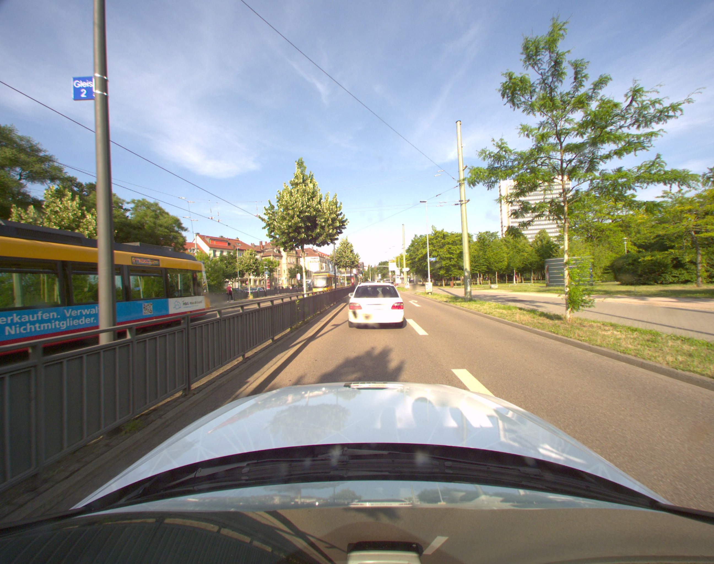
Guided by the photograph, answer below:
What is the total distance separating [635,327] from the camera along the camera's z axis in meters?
6.33

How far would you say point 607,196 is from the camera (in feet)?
23.7

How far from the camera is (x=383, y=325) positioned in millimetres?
8602

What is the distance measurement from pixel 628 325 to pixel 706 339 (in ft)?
5.41

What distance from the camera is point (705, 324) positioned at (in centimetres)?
644

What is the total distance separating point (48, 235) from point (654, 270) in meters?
34.5

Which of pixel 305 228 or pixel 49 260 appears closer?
pixel 49 260

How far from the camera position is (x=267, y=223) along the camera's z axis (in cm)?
1165

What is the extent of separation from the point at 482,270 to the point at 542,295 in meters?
35.4

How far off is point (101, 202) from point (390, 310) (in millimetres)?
6291

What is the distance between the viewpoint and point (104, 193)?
7.87ft

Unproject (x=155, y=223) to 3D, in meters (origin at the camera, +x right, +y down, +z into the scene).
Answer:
(-20.35, -5.51, 26.31)

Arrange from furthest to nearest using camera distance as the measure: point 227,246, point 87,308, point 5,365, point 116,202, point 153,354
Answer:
point 227,246 → point 87,308 → point 153,354 → point 116,202 → point 5,365

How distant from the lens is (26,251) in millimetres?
6616

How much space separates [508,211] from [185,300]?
45.5 feet

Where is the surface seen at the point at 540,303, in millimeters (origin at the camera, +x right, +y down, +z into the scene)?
(8499, 1078, 12715)

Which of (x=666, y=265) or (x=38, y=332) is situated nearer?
(x=38, y=332)

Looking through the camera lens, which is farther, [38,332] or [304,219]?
[304,219]

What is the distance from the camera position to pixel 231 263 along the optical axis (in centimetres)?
6751

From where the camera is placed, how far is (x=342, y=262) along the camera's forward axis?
29.5 metres

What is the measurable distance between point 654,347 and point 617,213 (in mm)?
37832

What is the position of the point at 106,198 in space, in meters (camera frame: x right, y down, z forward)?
(-2.34, -0.74, 2.45)

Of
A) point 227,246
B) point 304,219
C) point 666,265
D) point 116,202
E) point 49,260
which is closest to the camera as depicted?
point 116,202
